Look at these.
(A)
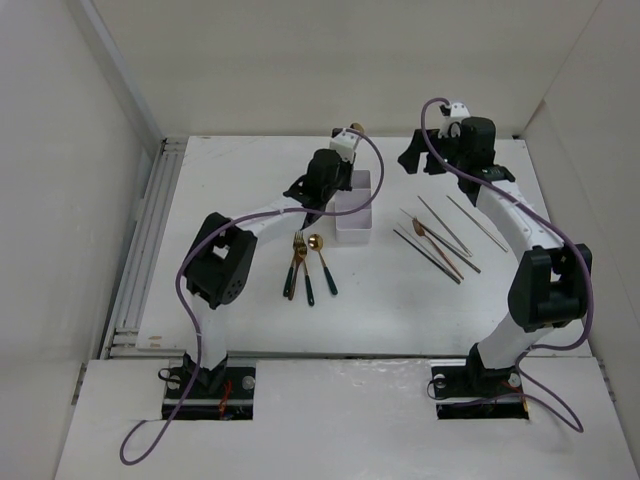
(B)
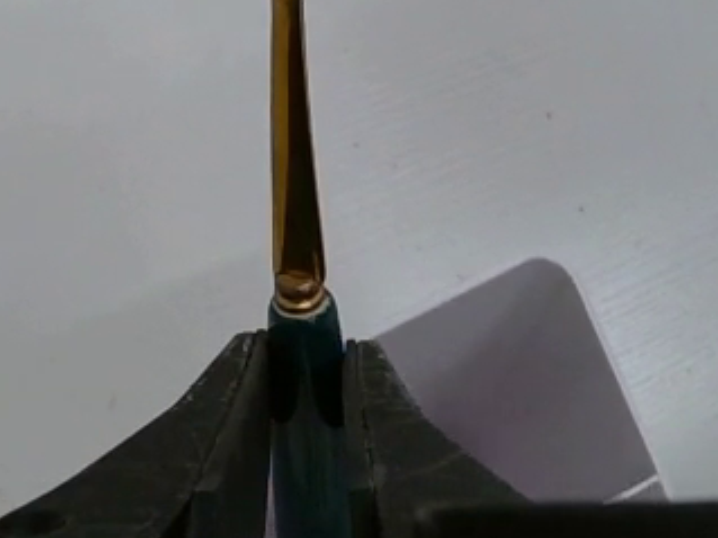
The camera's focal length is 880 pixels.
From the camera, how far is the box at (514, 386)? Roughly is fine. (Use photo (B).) 193 millimetres
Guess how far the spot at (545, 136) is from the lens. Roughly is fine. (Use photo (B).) 338 millimetres
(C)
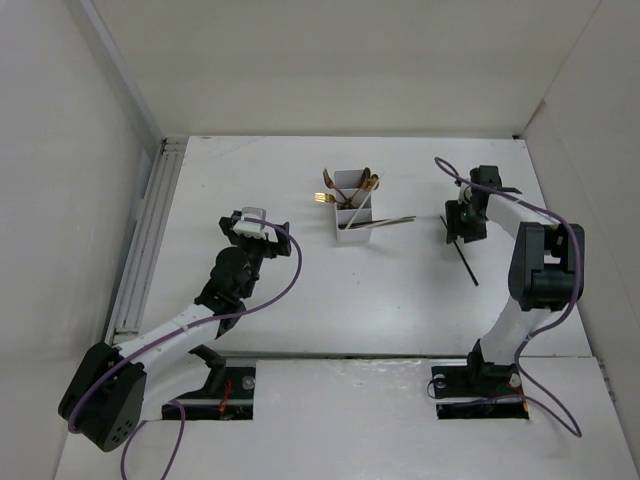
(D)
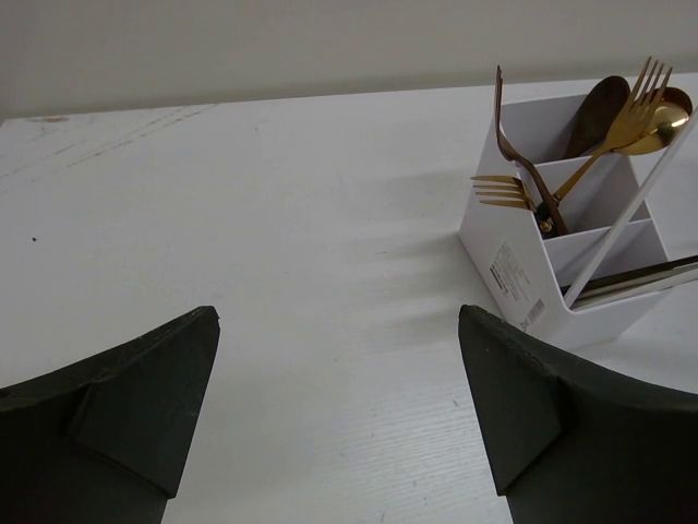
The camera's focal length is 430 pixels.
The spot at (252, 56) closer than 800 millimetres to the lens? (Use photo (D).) yep
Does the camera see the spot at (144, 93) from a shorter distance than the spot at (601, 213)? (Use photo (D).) nope
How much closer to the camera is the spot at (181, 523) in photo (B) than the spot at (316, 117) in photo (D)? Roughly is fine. 447 millimetres
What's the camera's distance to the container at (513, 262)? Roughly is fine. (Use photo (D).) 324 millimetres
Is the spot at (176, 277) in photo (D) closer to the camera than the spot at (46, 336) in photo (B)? nope
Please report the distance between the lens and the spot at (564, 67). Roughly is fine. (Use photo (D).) 619 millimetres
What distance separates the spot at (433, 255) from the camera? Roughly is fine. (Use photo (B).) 317 millimetres
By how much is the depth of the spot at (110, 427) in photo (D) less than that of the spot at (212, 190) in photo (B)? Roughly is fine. 240 millimetres
